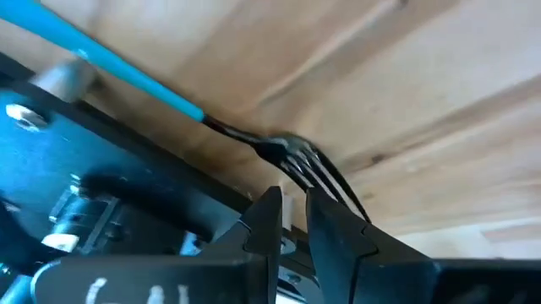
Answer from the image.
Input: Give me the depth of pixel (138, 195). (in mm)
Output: 114 millimeters.
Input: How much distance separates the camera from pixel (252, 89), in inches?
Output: 4.0 inches.
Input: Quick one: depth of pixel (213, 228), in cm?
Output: 12.6 centimeters.
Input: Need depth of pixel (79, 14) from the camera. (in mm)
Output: 89 millimeters.
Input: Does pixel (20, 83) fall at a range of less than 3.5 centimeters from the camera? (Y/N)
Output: N.
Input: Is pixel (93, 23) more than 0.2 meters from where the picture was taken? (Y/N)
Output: N.
